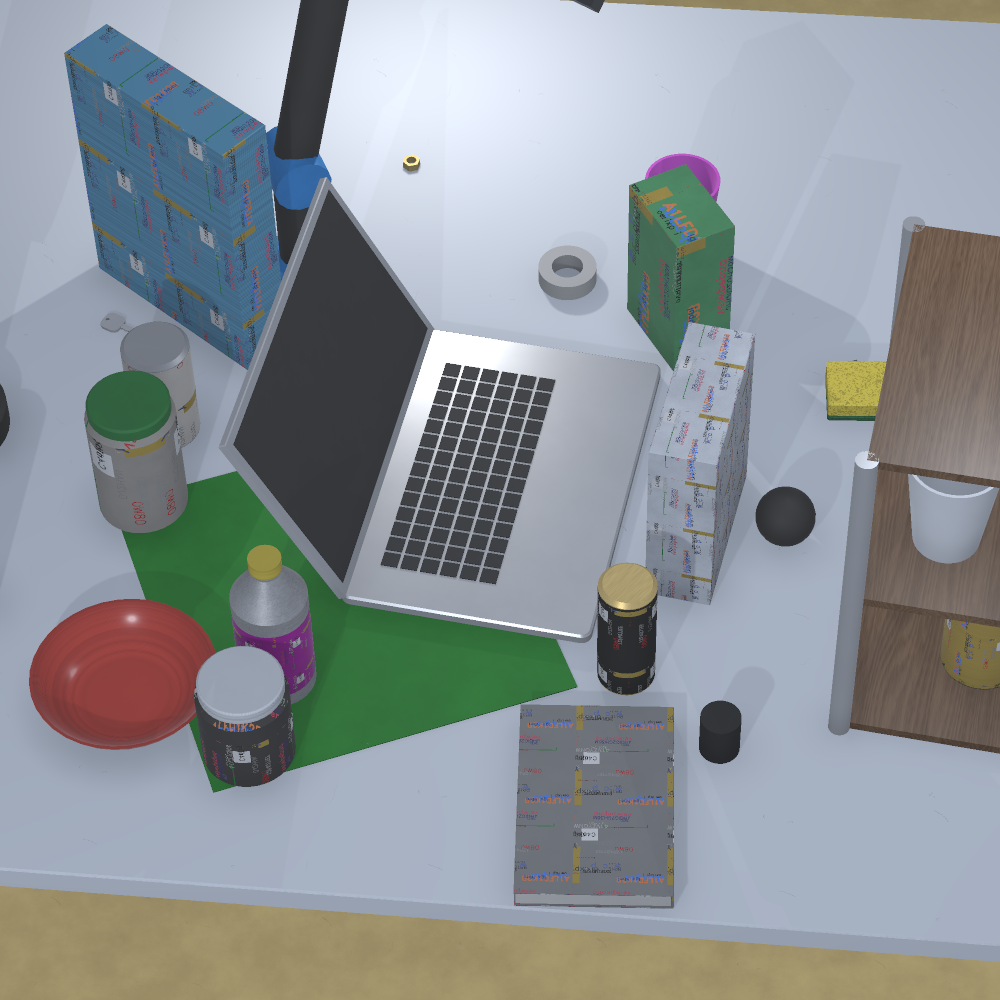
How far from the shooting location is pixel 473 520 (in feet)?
9.874

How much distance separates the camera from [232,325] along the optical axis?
3.123 m

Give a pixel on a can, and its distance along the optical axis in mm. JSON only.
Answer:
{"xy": [626, 628], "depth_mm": 2810}

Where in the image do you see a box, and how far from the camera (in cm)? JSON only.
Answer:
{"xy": [699, 461], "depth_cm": 280.5}

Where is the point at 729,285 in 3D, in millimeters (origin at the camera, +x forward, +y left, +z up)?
(3091, -223, 209)

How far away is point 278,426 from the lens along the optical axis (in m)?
2.902

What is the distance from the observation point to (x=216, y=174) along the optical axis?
2.963 m

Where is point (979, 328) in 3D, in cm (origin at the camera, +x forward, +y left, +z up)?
(267.5, -40.4, 14.5)

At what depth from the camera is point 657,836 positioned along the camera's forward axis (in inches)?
108.89

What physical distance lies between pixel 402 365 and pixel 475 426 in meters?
0.096

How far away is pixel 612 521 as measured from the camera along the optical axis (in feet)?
9.863

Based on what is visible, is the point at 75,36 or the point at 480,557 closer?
the point at 480,557

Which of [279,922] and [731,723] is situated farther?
[279,922]

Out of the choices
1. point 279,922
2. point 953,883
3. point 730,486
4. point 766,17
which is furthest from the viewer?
point 279,922

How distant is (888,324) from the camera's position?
125.29 inches

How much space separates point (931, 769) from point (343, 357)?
0.679 m

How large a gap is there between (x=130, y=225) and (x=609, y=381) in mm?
500

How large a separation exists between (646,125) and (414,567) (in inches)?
25.86

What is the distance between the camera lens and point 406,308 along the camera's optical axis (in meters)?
3.132
